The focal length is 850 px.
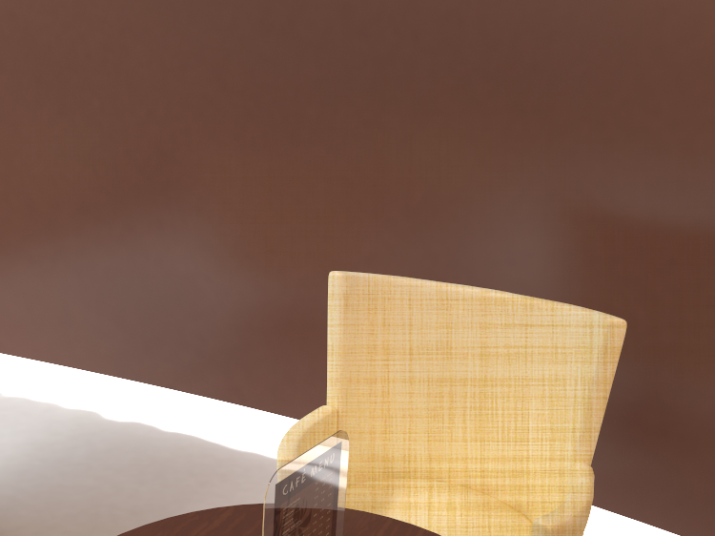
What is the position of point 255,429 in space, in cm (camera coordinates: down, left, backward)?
(68, 43, -354)

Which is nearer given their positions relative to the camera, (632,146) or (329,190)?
(632,146)

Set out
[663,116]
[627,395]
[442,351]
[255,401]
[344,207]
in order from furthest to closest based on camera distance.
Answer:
[255,401], [344,207], [627,395], [663,116], [442,351]

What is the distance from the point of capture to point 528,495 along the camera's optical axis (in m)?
2.10

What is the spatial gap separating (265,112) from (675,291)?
5.25 ft

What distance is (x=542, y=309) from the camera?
208cm

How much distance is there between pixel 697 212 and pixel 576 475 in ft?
3.51

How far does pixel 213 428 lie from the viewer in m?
3.52

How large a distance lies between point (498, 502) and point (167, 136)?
2.01 meters

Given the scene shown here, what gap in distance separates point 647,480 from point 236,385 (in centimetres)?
165

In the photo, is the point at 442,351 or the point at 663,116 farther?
the point at 663,116

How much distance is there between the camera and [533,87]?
2.75 meters

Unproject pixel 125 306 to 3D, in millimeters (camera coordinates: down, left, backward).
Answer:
(166, 997, -3637)

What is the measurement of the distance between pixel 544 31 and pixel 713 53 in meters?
0.52

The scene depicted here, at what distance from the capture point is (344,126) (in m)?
3.09

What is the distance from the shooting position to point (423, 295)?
2.19 metres

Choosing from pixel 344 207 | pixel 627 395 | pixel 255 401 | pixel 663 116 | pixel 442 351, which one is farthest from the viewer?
pixel 255 401

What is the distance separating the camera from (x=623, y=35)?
2583 mm

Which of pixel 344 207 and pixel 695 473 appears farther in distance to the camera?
pixel 344 207

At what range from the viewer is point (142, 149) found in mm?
3443

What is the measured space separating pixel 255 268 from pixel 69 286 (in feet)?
3.05

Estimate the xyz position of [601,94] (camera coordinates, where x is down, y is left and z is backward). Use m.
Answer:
(-0.54, -0.76, -2.65)

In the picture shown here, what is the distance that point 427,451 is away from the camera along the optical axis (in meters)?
2.25
